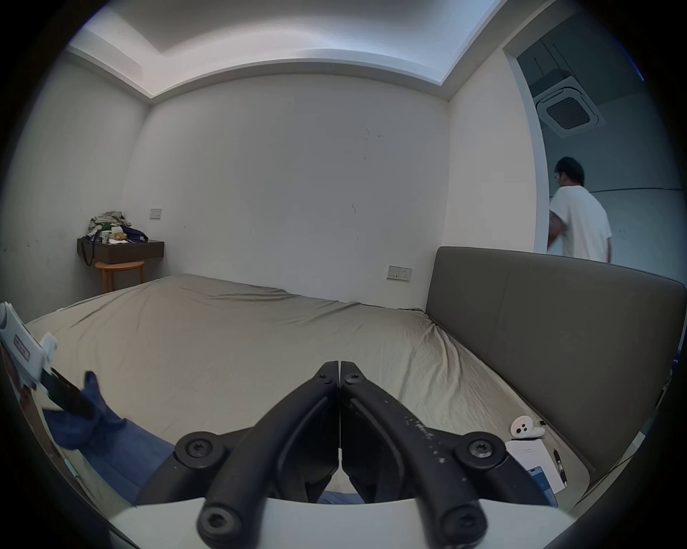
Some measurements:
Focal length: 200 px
The spot at pixel (403,147) from the spot at pixel (427,420), distance (millimeters)? Return JSON. -> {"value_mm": 1602}
The spot at pixel (214,325) from the spot at pixel (456,239), distance (millimeters)? Return JSON. -> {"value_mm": 1439}
The spot at pixel (477,157) from the spot at pixel (258,380), distance (millimeters)? Return JSON. -> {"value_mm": 1546}
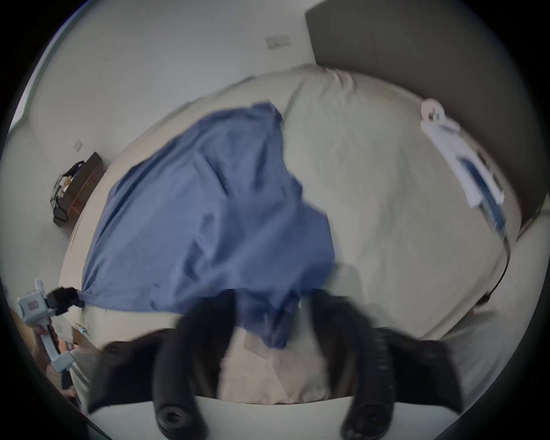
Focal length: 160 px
The spot at pixel (152,203) from the spot at pixel (318,129), distance (millimeters)? Return JSON. -> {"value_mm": 359}
The spot at pixel (353,242) from the spot at pixel (192,178), distance (millimeters)? Return JSON. -> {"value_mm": 281}
The spot at pixel (337,240) from the spot at pixel (170,282), distance (millimeters)? Return JSON. -> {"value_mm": 205}
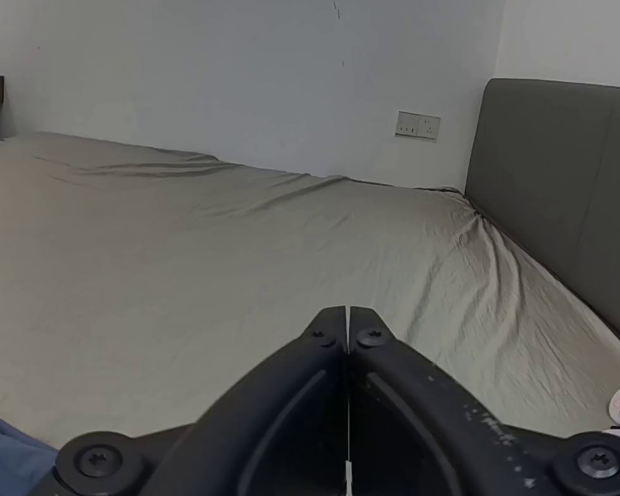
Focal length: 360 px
The spot at pixel (208,172) from the spot at pixel (525,54), distance (millimeters)? Return JSON. -> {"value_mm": 1214}
The spot at pixel (186,17) from the spot at pixel (148,156), distance (millimeters)? Return JSON. -> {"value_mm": 566}
The spot at pixel (341,151) from the spot at pixel (120,268), distance (millimeters)? Return JSON. -> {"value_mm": 971}
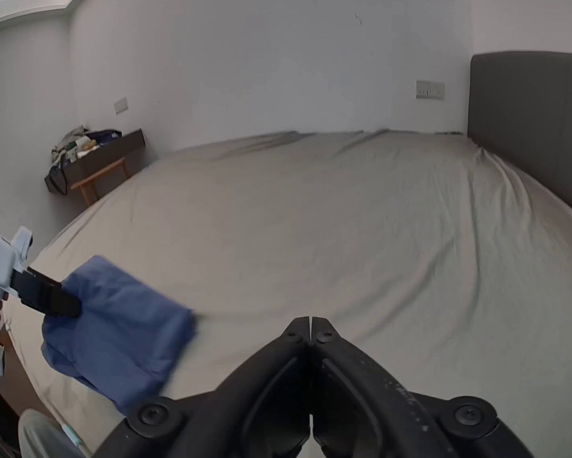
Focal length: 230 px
The spot at pixel (196,59) from the spot at pixel (485,212), distance (millimeters)? Return JSON. -> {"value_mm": 1631}
The spot at pixel (262,73) from the spot at pixel (179,83), distance (millimeters)? Return JSON. -> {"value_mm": 591}
The spot at pixel (440,353) from the spot at pixel (170,368), distance (millimeters)? Return JSON. -> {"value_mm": 357}
